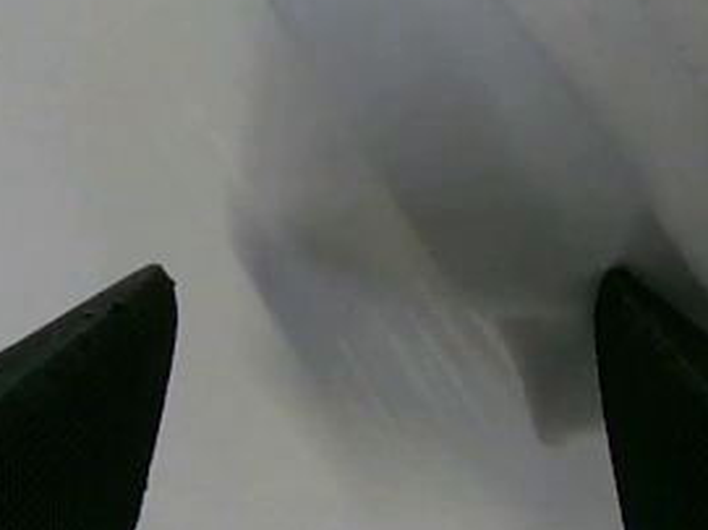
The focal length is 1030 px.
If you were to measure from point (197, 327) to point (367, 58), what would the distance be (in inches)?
2.85

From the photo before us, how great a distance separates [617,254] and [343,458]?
8.0cm

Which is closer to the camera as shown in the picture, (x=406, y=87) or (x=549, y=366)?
(x=406, y=87)

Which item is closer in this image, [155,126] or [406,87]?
[406,87]

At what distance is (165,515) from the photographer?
0.770ft

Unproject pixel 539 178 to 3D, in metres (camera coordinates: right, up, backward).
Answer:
(0.025, 0.012, -0.135)

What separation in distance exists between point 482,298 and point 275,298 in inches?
1.49

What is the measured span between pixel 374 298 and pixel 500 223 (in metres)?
0.031

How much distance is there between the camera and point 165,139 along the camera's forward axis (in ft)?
0.527

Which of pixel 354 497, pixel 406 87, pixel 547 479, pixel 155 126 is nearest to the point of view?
pixel 406 87

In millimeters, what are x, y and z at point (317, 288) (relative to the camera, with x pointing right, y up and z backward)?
(-6, -4, -170)

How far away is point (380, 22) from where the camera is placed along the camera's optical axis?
12.9 centimetres

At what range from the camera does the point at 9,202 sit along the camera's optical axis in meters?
0.184

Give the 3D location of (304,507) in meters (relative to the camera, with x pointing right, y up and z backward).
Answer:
(-0.010, -0.048, -0.213)

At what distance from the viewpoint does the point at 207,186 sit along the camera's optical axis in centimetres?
16.4

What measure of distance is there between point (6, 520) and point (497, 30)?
75 mm

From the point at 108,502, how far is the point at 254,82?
6.0 centimetres

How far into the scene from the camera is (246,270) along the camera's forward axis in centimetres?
17.3

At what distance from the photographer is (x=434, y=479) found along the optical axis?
0.192 m

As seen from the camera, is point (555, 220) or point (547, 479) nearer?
point (555, 220)

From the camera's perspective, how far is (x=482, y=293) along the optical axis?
155mm

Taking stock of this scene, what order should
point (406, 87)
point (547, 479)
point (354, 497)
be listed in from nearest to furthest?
point (406, 87), point (547, 479), point (354, 497)

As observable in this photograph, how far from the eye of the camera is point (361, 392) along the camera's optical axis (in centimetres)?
18.4
